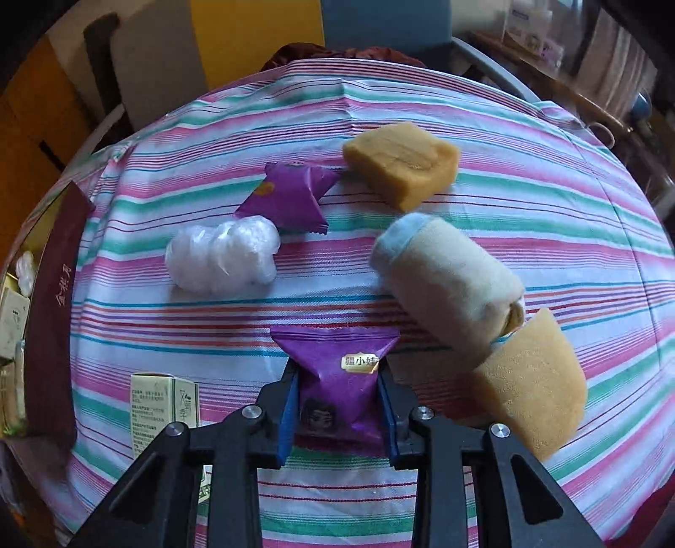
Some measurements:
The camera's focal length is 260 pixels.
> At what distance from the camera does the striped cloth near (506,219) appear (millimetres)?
Approximately 160 mm.
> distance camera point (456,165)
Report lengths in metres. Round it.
It's roughly 0.15 m from the lens.
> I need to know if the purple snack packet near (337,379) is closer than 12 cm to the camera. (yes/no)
yes
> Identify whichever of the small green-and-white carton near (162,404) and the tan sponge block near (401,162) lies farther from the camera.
Farther: the tan sponge block
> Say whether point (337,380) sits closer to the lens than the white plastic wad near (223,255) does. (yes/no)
yes
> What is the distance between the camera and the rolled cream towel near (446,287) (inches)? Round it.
4 in or so.
